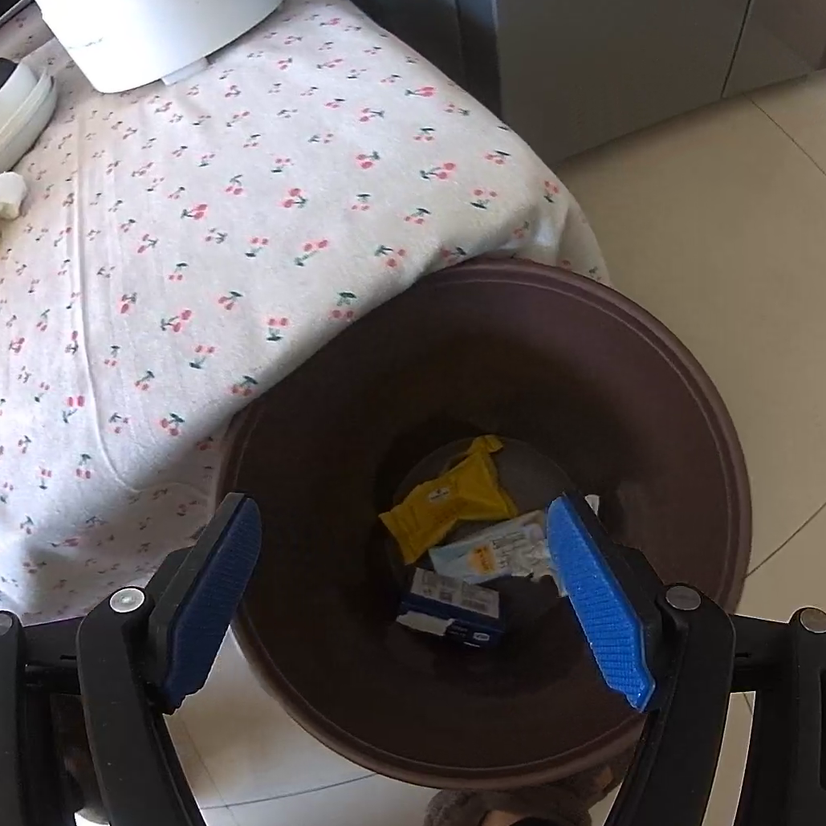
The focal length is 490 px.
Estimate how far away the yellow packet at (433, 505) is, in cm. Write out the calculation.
Physical size ≈ 10.9 cm
Edge pixels: (386, 528), (498, 475)
Size in pixels = √((498 - 386)² + (528 - 475)²) = 124 px
Depth = focal length × physical size / size in pixels = 490 × 10.9 / 124 = 43.1 cm
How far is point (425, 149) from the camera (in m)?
0.246
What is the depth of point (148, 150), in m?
0.303
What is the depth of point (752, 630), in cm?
6.5
